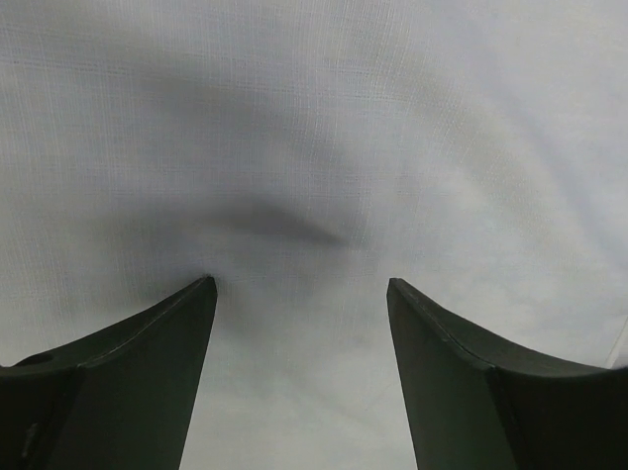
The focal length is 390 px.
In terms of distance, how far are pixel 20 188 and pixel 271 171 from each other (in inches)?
3.17

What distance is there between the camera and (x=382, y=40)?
0.138 meters

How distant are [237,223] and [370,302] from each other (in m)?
0.075

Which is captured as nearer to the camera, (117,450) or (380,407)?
(117,450)

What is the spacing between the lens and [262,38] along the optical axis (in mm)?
126

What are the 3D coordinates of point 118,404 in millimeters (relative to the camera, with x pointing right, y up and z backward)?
(-40, -35, -79)

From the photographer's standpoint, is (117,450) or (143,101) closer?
(117,450)

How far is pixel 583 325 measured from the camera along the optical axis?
0.806 feet

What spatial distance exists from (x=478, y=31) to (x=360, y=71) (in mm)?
51

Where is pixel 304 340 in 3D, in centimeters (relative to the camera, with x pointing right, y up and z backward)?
(-0.4, -4.9, -18.0)

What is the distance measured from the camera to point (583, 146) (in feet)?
0.612

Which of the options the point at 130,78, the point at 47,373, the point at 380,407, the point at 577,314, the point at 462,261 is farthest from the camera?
the point at 577,314

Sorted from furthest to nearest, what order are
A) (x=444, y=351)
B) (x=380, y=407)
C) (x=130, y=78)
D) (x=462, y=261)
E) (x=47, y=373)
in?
(x=380, y=407), (x=462, y=261), (x=130, y=78), (x=444, y=351), (x=47, y=373)

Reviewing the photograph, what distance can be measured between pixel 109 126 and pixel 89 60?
1.9 cm

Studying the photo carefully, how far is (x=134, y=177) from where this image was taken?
0.428 ft

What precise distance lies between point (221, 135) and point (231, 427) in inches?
5.48

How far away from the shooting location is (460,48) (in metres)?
0.148

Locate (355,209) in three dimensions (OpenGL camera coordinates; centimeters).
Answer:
(1.7, 1.1, -16.1)

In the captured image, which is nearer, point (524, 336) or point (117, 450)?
point (117, 450)

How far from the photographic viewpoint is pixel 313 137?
0.144m

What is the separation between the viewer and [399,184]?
0.163 m

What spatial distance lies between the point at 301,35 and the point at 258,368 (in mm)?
139

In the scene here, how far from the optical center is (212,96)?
0.420ft
